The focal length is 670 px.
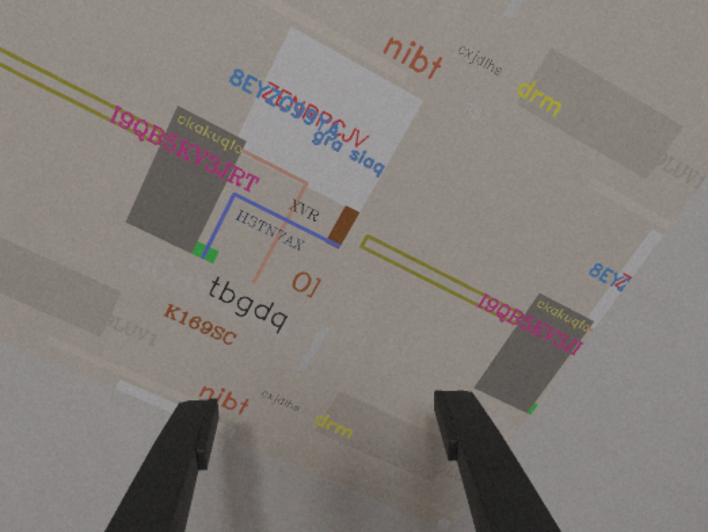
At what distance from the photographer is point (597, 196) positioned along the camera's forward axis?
0.167 m

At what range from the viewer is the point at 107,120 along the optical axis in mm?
155

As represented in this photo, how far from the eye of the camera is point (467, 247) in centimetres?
17.0

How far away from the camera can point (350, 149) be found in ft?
0.525

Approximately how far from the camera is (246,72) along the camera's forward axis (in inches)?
6.00

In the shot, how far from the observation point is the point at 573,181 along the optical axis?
6.52 inches

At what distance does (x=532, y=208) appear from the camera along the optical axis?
0.168 metres

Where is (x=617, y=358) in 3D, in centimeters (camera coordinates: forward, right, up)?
(18.4, 7.1, -2.5)

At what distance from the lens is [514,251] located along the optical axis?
6.75 inches

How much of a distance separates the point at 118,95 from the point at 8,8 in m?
0.029

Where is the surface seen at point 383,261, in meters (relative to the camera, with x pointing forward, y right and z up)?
(0.171, 0.007, 0.001)

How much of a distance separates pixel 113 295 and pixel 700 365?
158 millimetres

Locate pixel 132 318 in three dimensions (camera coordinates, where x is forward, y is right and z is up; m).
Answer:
(0.173, -0.057, -0.013)

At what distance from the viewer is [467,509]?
201 millimetres

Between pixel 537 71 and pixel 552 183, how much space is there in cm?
2.7

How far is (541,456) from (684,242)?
2.80 inches

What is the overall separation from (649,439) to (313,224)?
0.115m
